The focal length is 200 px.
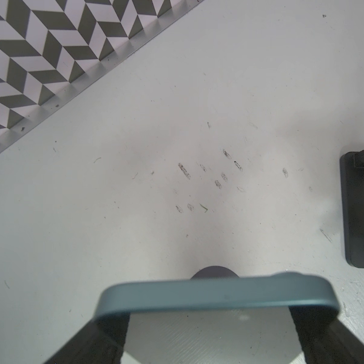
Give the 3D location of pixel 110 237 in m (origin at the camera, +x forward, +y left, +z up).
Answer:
(0.244, 0.081, -0.061)

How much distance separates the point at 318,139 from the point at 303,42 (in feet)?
0.40

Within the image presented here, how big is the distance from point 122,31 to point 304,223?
33.0cm

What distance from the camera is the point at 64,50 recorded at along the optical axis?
0.28 meters

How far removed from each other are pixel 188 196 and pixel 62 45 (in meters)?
0.23

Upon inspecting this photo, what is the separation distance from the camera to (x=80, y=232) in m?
0.25

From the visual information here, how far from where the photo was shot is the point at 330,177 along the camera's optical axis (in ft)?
0.67

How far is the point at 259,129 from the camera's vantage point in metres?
0.23

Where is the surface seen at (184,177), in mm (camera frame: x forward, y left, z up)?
(239, -6, 4)

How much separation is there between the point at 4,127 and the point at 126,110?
0.17m

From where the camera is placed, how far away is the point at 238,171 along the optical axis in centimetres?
22.7

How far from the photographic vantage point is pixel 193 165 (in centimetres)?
24.0

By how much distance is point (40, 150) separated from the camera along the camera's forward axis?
287 millimetres

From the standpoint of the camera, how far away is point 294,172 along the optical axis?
21.3 centimetres

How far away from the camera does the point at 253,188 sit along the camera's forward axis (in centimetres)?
21.9

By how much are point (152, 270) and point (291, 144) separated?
0.21 meters

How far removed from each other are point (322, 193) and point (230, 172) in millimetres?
102

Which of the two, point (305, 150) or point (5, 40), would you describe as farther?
point (5, 40)

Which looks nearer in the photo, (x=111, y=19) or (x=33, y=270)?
(x=33, y=270)

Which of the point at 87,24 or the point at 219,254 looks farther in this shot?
the point at 87,24

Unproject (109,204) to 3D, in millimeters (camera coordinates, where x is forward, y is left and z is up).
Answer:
(253, 84, -26)
